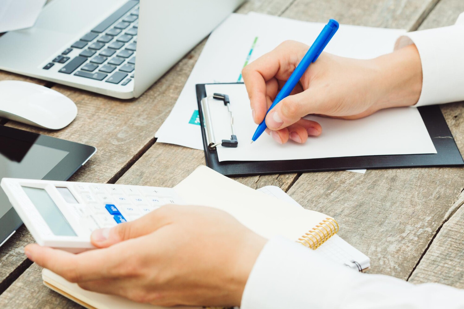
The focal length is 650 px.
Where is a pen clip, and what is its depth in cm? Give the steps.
Position in the image: (333, 30)
Edges: (313, 61), (335, 20)
Span in pixels = √((335 - 313)² + (61 - 20)²) = 47 px
True span ≈ 4.4 cm
Distance from the camera = focal length · true span / span in pixels = 650 · 4.4 / 47 = 60.9 cm
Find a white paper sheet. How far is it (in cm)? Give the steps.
Position in the image: (253, 46)
Edges: (156, 133), (403, 31)
Span in pixels = √((403 - 156)² + (133 - 31)²) = 267 px
True span ≈ 32.1 cm
Distance from the camera = focal length · true span / span in pixels = 650 · 32.1 / 267 = 78.1 cm
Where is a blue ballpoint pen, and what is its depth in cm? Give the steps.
Position in the image: (301, 69)
Edges: (251, 141), (336, 20)
Span in pixels = √((336 - 251)² + (141 - 20)²) = 148 px
True span ≈ 14.4 cm
Distance from the camera = focal length · true span / span in pixels = 650 · 14.4 / 148 = 63.2 cm
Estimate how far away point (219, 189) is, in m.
0.569
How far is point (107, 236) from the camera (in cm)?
48.5
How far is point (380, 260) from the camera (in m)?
0.539
